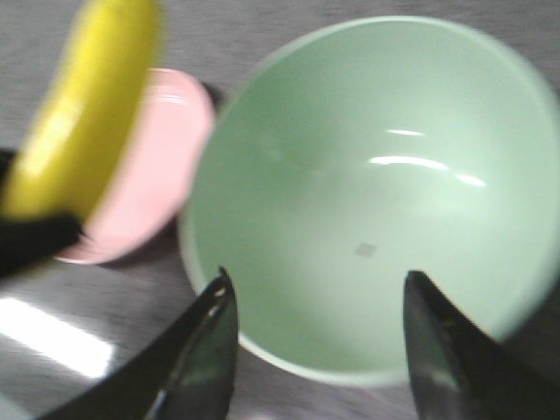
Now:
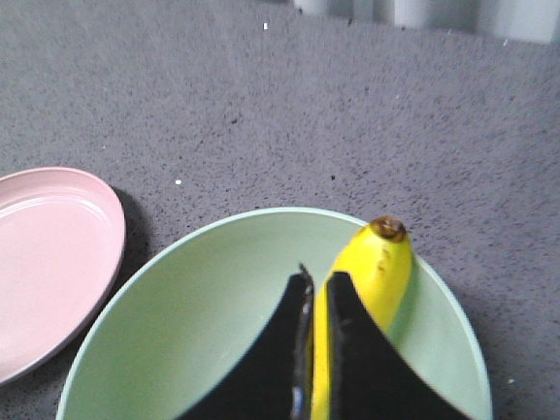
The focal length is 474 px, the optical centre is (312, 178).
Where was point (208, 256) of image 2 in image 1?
[272, 92]
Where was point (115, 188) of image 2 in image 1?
[189, 82]
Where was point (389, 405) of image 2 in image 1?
on the gripper
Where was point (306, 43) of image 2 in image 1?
out of view
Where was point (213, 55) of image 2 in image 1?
out of view
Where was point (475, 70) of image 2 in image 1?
out of view
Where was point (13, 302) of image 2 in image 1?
[131, 185]
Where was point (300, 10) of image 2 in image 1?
out of view
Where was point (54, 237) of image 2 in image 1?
[150, 130]
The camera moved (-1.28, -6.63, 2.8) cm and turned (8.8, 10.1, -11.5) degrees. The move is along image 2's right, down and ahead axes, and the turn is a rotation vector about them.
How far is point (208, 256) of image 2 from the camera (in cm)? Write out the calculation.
Match in image 1: (272, 92)
Lens distortion: small
Corrected for the turn = (272, 92) rotated by (-8.8, -10.1, 11.5) degrees = (199, 149)
Shift in y = 149 - 256 = -107 px
Pixels from centre = 149 - 178 = -29 px
Depth = (focal length · move down - pixels from centre · move ahead) / shift = (474 · (-6.63) - (-29) · 2.8) / (-107) = (-3142.62 - (-81.2)) / (-107) = -3061.42 / (-107) = 28.6 cm
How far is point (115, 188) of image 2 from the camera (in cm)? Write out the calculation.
Match in image 1: (189, 82)
Lens distortion: small
Corrected for the turn = (189, 82) rotated by (-8.8, -10.1, 11.5) degrees = (115, 120)
Shift in y = 120 - 188 = -68 px
Pixels from centre = 120 - 178 = -58 px
Depth = (focal length · move down - pixels from centre · move ahead) / shift = (474 · (-6.63) - (-58) · 2.8) / (-68) = (-3142.62 - (-162.4)) / (-68) = -2980.22 / (-68) = 43.8 cm
